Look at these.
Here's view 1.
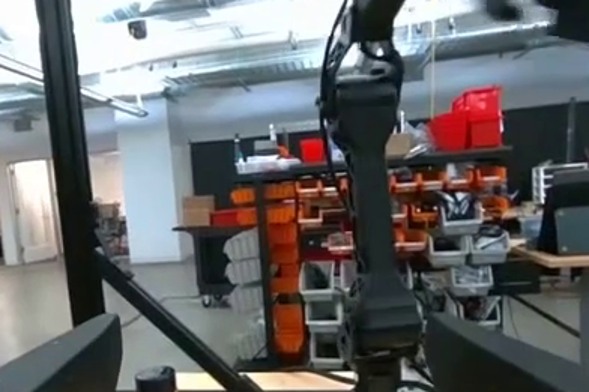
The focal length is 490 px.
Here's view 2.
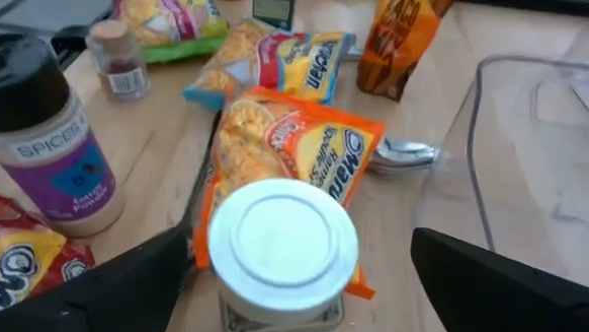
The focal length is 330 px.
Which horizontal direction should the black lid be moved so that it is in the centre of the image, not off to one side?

right

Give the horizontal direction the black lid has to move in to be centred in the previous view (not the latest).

right

